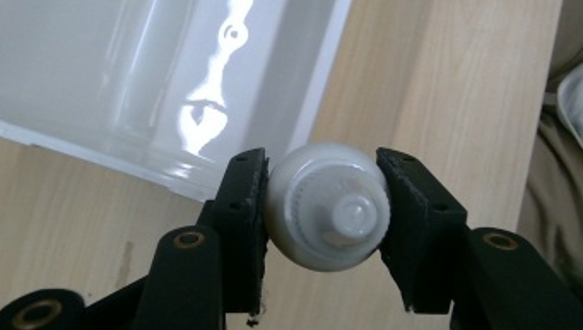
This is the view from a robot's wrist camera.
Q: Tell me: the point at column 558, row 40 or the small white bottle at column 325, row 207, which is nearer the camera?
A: small white bottle at column 325, row 207
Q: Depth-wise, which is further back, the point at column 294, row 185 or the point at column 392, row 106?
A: point at column 392, row 106
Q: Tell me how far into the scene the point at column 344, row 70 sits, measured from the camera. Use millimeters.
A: 297
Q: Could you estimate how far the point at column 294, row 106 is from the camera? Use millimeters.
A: 298
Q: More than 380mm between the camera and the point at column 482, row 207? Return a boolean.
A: false
